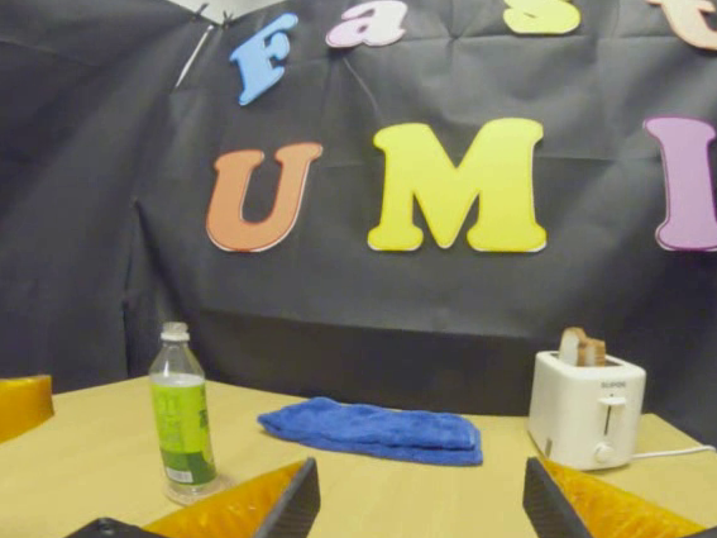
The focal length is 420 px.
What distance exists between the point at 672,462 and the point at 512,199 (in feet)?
1.99

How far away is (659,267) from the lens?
0.58 metres

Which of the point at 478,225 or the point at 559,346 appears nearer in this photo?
the point at 559,346

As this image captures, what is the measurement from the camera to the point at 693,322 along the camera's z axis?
0.55m

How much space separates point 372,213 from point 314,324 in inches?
11.57

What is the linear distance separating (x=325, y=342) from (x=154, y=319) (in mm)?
565

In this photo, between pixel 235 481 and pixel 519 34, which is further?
pixel 519 34

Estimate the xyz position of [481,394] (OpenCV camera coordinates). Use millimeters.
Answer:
(230, 274, 712)

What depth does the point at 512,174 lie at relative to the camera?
2.399ft

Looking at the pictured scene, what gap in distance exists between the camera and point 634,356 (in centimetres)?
60.5

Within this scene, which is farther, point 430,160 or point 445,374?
point 430,160

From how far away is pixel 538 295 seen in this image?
2.240 ft

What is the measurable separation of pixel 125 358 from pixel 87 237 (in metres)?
0.42

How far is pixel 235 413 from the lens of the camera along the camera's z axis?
27.50 inches

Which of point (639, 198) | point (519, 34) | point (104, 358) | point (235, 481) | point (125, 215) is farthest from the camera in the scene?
point (125, 215)

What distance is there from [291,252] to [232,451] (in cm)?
51.6

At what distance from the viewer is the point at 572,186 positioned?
2.217ft

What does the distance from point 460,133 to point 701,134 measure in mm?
513

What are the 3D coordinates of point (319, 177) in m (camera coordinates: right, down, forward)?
(-0.096, -0.239, 0.915)

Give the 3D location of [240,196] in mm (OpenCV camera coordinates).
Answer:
(-308, -210, 998)

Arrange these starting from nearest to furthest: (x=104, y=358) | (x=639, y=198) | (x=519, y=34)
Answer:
(x=639, y=198), (x=519, y=34), (x=104, y=358)

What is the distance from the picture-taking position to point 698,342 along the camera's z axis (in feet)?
1.78

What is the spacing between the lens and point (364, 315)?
81.1 cm
